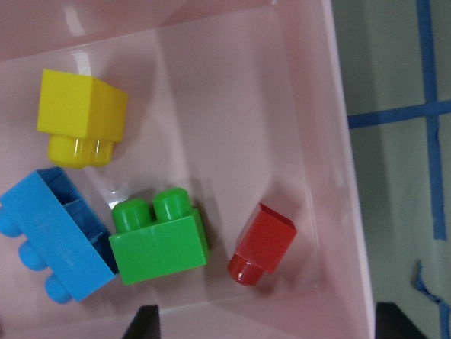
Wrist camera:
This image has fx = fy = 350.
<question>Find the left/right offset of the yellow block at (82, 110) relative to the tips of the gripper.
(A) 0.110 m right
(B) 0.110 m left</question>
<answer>(B) 0.110 m left</answer>
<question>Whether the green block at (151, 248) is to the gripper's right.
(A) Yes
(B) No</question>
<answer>(B) No</answer>
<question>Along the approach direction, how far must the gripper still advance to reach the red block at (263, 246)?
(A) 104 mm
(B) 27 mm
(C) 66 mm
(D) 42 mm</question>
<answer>(A) 104 mm</answer>
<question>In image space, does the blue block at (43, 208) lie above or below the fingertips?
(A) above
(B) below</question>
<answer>(A) above</answer>
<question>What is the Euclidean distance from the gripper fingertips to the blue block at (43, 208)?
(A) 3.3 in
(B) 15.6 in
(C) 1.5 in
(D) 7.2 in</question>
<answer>(D) 7.2 in</answer>
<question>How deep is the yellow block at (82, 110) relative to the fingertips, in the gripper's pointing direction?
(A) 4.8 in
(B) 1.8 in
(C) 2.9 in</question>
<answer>(C) 2.9 in</answer>
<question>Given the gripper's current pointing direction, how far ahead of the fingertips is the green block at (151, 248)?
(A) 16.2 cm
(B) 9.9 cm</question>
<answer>(B) 9.9 cm</answer>
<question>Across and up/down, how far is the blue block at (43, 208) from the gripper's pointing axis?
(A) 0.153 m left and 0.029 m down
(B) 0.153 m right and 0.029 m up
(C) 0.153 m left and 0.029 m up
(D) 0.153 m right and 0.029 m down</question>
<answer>(C) 0.153 m left and 0.029 m up</answer>
